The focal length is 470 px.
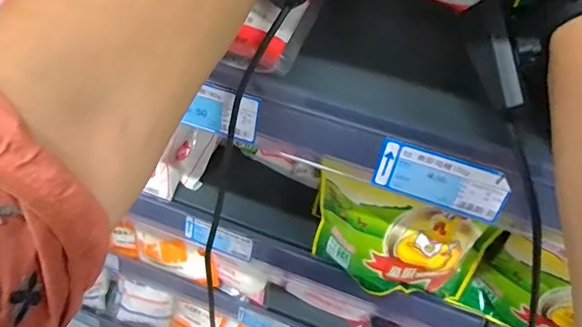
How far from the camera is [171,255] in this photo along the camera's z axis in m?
0.67

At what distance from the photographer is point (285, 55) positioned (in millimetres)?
324

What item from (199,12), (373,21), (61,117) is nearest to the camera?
(61,117)

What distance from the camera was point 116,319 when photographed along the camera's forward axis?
36.24 inches

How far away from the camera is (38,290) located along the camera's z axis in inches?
6.16

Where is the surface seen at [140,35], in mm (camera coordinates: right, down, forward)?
(-63, -53, 193)

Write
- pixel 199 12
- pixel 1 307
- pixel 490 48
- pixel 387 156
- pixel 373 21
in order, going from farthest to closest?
1. pixel 373 21
2. pixel 387 156
3. pixel 490 48
4. pixel 199 12
5. pixel 1 307

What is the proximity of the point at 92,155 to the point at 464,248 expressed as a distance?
0.33m

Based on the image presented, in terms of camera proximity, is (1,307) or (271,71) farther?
(271,71)

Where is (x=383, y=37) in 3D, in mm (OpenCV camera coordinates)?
(78, -105, 394)

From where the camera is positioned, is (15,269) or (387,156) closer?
(15,269)

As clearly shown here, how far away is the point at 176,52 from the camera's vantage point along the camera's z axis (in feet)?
0.69

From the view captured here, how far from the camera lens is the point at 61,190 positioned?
0.529 feet

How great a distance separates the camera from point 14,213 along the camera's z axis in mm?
151

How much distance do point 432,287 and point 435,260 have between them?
4.0cm

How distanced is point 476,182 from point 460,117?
46 mm

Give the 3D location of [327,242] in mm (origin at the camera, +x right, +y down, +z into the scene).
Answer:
(36, 78, 465)

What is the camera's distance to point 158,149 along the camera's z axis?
0.728 ft

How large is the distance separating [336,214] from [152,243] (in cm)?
33.3

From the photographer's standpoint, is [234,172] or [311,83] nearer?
[311,83]

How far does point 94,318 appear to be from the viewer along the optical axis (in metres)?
0.93

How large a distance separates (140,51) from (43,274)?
0.10 meters

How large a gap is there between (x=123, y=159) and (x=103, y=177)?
0.01m
